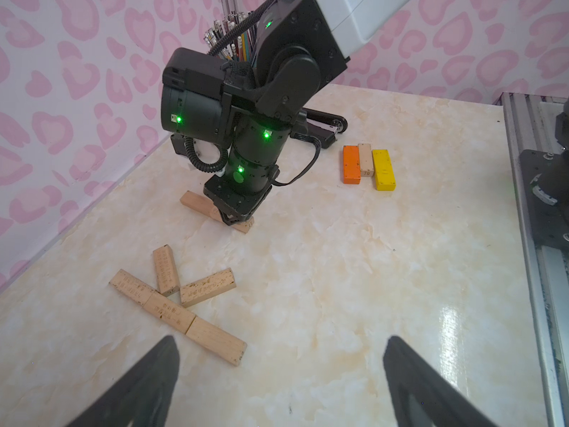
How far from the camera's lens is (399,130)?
522 millimetres

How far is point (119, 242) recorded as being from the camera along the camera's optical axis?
0.407 metres

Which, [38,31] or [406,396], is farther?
[38,31]

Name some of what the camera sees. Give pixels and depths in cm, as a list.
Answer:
- black stapler (324, 127): 50.2 cm

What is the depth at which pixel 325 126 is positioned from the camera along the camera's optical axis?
50.4cm

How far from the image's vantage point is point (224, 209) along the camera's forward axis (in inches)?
11.88

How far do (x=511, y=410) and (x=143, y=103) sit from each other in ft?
2.455

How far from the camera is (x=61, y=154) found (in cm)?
42.4

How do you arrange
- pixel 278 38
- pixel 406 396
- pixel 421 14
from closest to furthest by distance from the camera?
pixel 406 396, pixel 278 38, pixel 421 14

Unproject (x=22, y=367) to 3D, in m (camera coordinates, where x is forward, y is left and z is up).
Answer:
(0.305, 0.341, -0.187)

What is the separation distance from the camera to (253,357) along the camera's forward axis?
11.51 inches

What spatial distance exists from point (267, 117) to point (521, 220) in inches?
16.43

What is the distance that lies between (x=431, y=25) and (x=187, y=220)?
64.7cm

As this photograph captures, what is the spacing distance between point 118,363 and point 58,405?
71 mm

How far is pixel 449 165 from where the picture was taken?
44.9cm

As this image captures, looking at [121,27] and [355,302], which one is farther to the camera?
[121,27]

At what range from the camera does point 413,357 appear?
79 mm

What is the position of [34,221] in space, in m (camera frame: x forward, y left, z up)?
(0.415, 0.442, -0.013)
